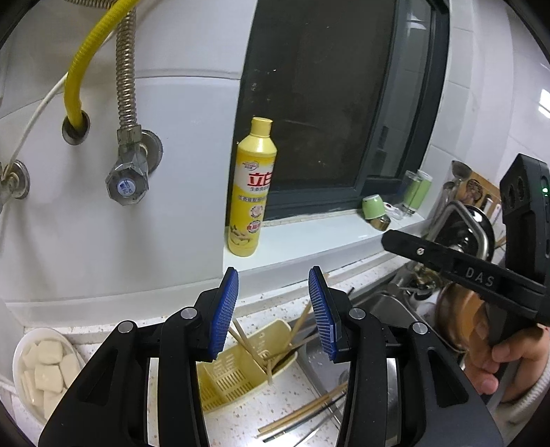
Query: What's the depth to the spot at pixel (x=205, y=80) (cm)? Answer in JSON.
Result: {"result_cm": 17.6}
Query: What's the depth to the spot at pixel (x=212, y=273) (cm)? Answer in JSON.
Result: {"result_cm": 34.0}
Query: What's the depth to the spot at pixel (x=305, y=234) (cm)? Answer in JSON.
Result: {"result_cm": 50.3}
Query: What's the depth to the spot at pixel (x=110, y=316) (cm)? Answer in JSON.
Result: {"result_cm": 28.0}
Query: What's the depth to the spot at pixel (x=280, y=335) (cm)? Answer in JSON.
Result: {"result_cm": 29.6}
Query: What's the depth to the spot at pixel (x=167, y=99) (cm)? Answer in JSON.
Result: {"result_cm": 16.9}
